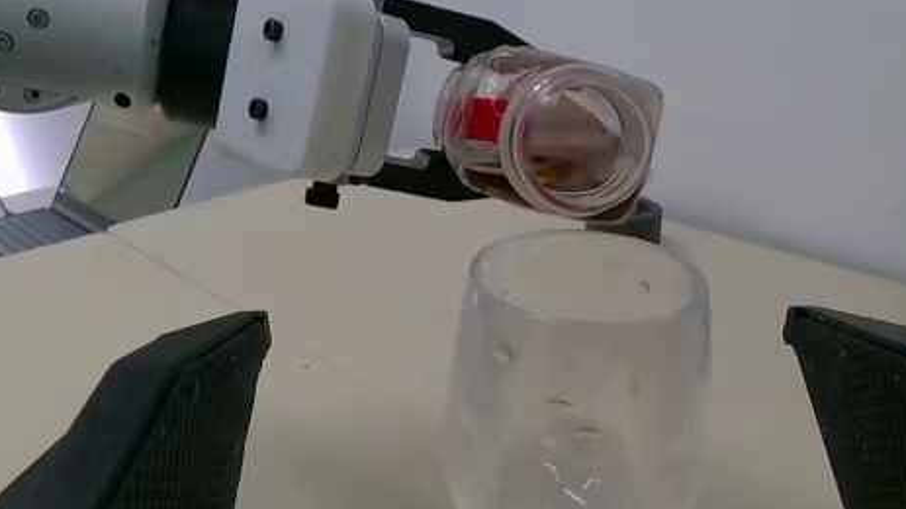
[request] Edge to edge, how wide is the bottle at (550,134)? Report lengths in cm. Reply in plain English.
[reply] The true width of the bottle at (550,134) is 4.2 centimeters.
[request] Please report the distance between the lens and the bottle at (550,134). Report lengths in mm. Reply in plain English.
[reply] In camera coordinates, the bottle at (550,134) has a depth of 209 millimeters.
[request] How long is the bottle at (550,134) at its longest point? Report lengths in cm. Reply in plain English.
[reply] The span of the bottle at (550,134) along its longest direction is 6.6 centimeters.
